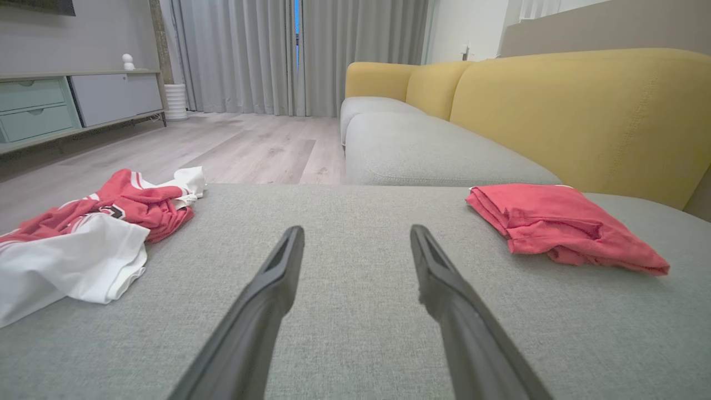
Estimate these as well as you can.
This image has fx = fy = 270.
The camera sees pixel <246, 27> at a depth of 313 cm.
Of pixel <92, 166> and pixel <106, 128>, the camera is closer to pixel <92, 166>.
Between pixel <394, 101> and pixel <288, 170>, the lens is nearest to pixel <288, 170>.
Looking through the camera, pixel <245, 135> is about 241 cm away.
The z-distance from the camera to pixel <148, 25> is 264 cm.
